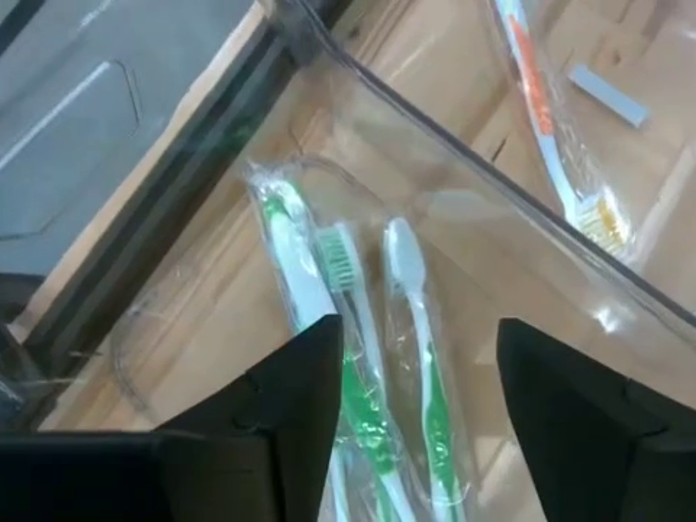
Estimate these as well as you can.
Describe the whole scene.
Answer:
A clear container with a curved rim sits on a light wooden surface, with green and white toothbrushes in plastic wrappers inside it. An orange and white toothbrush, also wrapped, lies at the upper right near a small grey-blue rectangular piece. Black gripper fingers reach in from the bottom, and a grey, see-through-looking surface with a dark edge fills the upper left.
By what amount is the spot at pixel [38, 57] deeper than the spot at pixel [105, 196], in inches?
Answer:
Approximately 1.4 inches.
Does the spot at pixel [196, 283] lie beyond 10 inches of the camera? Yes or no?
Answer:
No.
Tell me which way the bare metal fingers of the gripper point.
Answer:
The gripper's fingers are black, not bare metal, and they point up into the picture from the bottom edge.
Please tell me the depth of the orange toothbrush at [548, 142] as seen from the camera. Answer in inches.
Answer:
8.2 inches.
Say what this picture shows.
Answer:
A gripper's two black fingers are over a clear plastic container holding wrapped green and white toothbrushes, with another wrapped toothbrush in orange and white lying outside it.
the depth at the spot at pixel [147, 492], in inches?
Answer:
1.4 inches.
